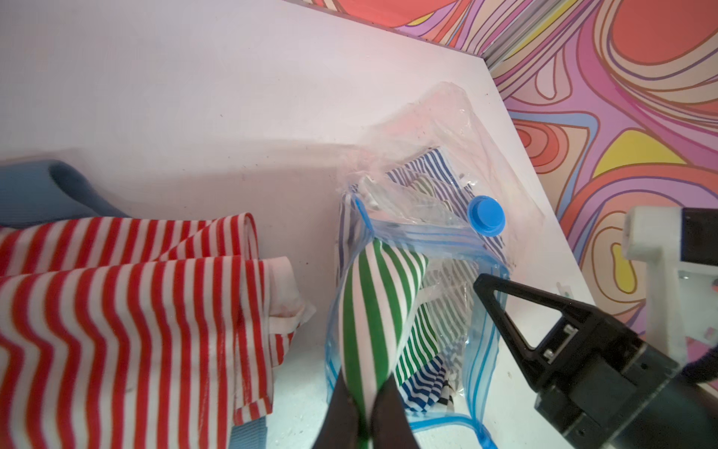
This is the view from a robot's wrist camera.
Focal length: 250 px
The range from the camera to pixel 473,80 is 52.7 cm.
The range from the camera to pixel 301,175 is 26.2 cm.
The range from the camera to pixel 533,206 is 48.0 cm.
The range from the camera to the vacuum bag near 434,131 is 40.1 cm.
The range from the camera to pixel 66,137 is 18.0 cm.
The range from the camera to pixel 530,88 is 57.3 cm.
